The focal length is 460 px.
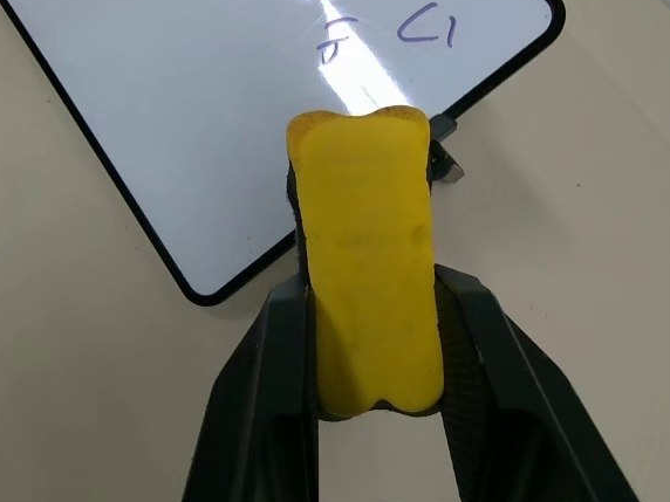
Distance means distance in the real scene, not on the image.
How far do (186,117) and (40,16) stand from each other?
0.102 metres

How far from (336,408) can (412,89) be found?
0.153 meters

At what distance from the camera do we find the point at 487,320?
7.3 centimetres

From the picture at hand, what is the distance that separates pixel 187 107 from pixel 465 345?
186 millimetres

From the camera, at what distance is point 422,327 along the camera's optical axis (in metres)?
0.082

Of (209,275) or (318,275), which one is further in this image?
(209,275)

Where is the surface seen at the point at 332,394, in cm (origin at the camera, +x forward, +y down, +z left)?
(8.0, 2.5, 0.1)

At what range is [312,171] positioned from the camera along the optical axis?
90 mm

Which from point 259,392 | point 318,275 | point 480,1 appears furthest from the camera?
point 480,1

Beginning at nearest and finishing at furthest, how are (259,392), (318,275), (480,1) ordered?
(259,392) < (318,275) < (480,1)

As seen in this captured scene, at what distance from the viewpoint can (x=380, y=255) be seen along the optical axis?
85mm

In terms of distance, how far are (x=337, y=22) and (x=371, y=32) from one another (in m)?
0.016

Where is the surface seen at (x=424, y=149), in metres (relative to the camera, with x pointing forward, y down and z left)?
(0.094, -0.021, -0.018)

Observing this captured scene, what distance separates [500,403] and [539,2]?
0.184 meters

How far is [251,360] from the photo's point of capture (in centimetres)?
6.9

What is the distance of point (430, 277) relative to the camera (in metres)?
0.086

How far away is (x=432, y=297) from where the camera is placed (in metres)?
0.085

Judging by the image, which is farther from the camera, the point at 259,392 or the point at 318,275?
the point at 318,275

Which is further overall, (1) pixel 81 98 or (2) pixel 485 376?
(1) pixel 81 98

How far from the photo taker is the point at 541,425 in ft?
0.202

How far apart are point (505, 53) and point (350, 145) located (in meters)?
0.132

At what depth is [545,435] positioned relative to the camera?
61mm

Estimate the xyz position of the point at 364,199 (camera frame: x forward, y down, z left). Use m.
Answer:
(0.088, -0.010, -0.006)
